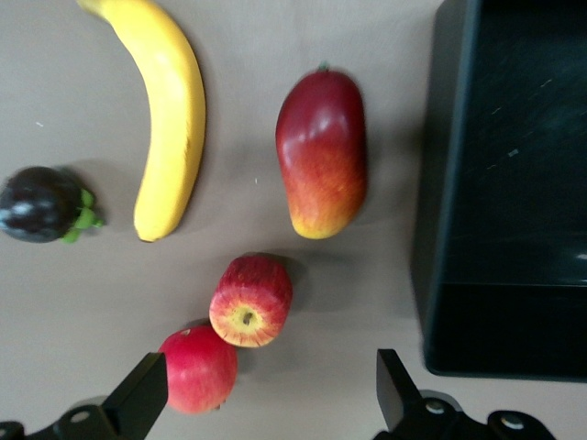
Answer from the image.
Measured left/right from the fingertips, the apple at <249, 299> sits 2.6 centimetres to the left.
Moving straight along its axis, the tool tip reaches the level of the apple at <249, 299> after 11.0 centimetres.
